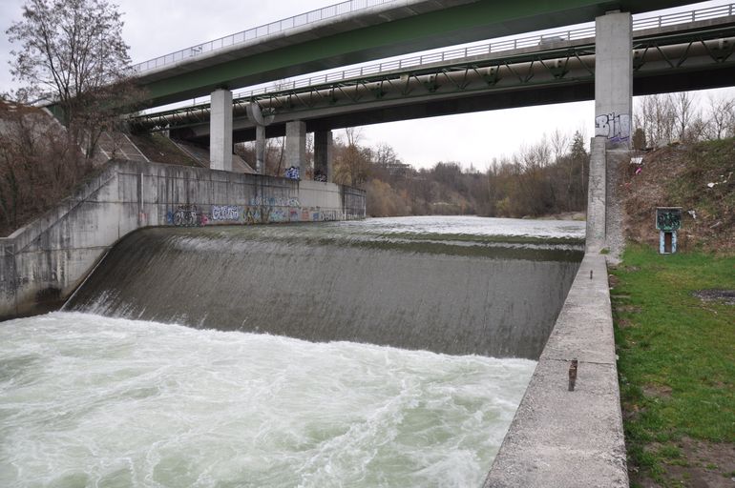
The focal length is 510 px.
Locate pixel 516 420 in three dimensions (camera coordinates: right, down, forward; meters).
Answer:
(1.16, 1.37, 3.94)

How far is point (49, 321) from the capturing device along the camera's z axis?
1548 cm

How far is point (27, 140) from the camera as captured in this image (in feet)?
71.1

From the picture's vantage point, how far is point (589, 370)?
4.97m

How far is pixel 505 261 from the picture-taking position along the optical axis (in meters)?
12.8

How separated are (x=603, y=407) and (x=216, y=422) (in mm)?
5643

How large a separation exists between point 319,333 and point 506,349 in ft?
14.4

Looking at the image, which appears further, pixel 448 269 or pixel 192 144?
pixel 192 144

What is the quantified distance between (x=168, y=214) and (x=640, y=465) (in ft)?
76.6

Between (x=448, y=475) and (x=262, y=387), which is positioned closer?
(x=448, y=475)

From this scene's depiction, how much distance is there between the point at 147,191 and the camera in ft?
73.9

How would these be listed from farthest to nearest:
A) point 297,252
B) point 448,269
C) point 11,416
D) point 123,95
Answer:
point 123,95 → point 297,252 → point 448,269 → point 11,416

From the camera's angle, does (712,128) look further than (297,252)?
Yes

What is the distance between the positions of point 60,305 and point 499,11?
21.8 m

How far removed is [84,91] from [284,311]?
77.4 ft

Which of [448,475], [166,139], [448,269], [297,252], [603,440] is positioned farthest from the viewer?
[166,139]

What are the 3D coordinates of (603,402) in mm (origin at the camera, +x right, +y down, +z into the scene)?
(1952, 1313, 4207)

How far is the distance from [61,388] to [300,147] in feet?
113

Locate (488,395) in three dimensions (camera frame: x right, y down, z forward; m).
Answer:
(1.99, 2.49, 8.38)

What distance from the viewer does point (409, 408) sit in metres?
8.02

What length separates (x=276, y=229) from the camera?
890 inches

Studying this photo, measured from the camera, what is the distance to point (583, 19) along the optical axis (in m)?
22.9

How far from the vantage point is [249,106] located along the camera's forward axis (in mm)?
40531
